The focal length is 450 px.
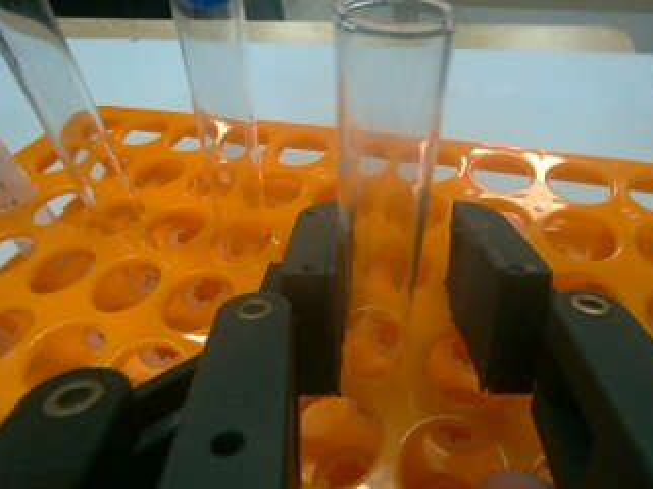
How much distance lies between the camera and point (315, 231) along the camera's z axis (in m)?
0.088

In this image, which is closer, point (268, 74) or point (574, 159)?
point (574, 159)

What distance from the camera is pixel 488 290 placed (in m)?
0.073

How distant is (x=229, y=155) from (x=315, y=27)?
1.191 ft

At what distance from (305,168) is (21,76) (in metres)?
0.077

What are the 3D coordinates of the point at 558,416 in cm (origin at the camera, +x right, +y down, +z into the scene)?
(3.6, 2.7, 6.6)

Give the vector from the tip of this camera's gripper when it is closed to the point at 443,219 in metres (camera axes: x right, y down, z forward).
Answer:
(0.013, -0.013, 0.007)

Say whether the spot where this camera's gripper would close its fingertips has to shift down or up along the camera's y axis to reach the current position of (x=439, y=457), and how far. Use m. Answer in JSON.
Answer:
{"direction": "down", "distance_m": 0.034}

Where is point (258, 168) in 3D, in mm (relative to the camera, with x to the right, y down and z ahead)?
(-18, -20, 119)

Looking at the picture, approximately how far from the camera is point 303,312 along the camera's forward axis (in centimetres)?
7.6

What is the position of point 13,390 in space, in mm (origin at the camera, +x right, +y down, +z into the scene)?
(-68, 32, 102)

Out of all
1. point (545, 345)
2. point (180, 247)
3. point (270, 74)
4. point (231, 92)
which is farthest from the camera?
point (270, 74)

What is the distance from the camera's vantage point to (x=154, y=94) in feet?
1.027

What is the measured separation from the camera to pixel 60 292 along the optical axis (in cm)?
12.2

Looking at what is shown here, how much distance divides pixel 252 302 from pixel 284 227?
5.5 cm

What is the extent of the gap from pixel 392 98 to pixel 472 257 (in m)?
0.035

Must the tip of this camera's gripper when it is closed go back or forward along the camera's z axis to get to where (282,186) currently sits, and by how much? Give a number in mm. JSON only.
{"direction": "forward", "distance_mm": 34}

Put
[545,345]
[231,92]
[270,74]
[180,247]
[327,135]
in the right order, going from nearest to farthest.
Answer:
[545,345]
[231,92]
[180,247]
[327,135]
[270,74]

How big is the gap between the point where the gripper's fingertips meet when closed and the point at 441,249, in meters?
0.013

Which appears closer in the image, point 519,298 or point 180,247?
point 519,298

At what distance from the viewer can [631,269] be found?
0.328 ft

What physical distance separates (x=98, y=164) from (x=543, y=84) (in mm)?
244

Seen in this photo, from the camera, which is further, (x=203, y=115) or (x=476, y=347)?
(x=203, y=115)

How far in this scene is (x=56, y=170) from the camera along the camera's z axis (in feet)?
0.568

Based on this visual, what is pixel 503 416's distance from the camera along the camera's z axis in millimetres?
75

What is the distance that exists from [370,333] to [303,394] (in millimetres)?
18

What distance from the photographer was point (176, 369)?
7.1cm
